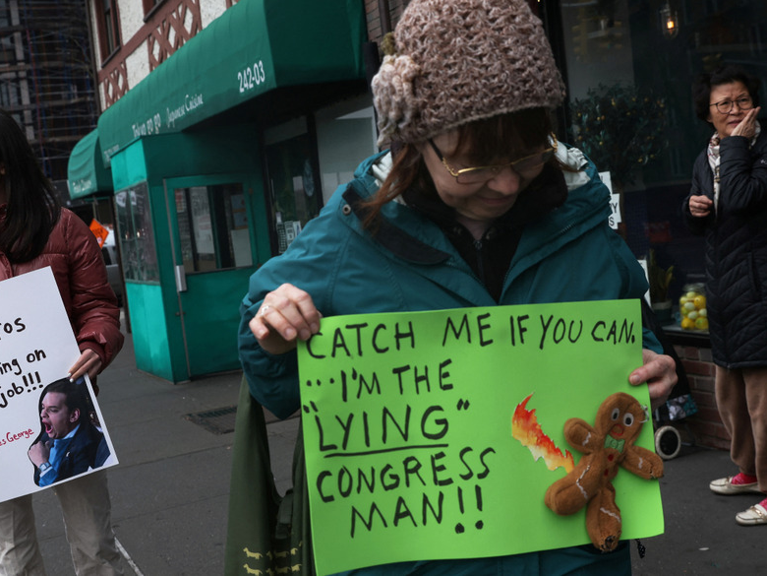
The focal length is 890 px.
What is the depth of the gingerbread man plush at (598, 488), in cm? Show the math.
Endpoints: (633, 397), (558, 515)
Actual size ≈ 25.7 cm
Apparent size = sqrt((633 - 558)^2 + (515 - 397)^2) = 140 px
Depth = focal length * actual size / apparent size = 890 * 25.7 / 140 = 163.4 cm
